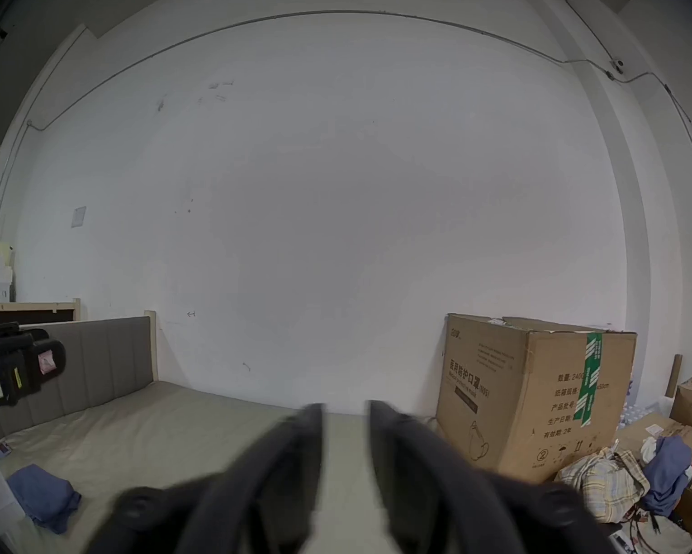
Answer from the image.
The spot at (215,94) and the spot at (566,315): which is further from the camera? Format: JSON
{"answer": "spot at (215,94)"}
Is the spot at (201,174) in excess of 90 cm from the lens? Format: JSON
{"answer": true}
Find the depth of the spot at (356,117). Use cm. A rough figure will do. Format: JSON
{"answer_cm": 124}
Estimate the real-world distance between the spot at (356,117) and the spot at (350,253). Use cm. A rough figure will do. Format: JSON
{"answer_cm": 76}
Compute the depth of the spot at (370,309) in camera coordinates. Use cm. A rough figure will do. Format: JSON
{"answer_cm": 117}
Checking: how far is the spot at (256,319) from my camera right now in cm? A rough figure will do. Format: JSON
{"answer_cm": 119}
